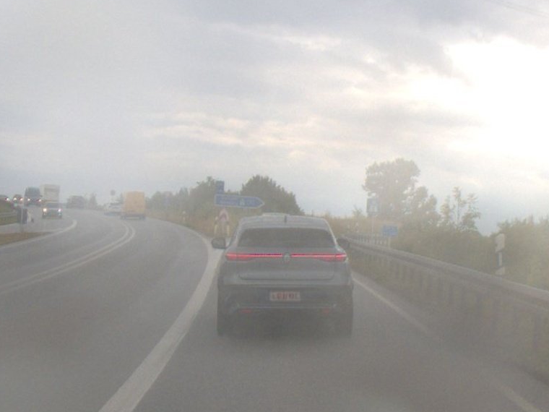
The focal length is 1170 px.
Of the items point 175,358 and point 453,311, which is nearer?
point 175,358

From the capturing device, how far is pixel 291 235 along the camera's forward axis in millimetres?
13897

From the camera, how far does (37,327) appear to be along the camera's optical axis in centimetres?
1608

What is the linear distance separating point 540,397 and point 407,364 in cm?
210

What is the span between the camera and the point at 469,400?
31.8 ft

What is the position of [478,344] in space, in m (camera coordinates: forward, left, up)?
(13.89, -2.45, -1.58)

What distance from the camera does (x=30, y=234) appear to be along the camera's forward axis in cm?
5918

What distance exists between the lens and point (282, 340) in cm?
1385

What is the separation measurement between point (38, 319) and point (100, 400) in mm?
7541

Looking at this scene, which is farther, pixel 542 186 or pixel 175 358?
pixel 542 186

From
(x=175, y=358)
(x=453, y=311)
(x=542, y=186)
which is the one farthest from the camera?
(x=453, y=311)

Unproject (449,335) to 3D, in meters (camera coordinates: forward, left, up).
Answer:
(14.99, -2.27, -1.60)

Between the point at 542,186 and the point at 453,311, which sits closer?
the point at 542,186

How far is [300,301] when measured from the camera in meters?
13.9

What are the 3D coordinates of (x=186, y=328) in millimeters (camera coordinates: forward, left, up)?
(15693, 1177, -1566)

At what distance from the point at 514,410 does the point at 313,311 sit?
4.80 m

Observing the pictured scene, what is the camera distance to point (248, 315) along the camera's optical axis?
1383cm

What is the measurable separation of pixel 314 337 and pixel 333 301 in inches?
18.2

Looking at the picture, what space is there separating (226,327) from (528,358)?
3579 millimetres

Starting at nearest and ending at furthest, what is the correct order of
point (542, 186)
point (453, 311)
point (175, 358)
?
point (175, 358) < point (542, 186) < point (453, 311)

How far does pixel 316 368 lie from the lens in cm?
1169

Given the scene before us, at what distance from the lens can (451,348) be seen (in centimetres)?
1372

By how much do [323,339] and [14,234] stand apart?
155ft
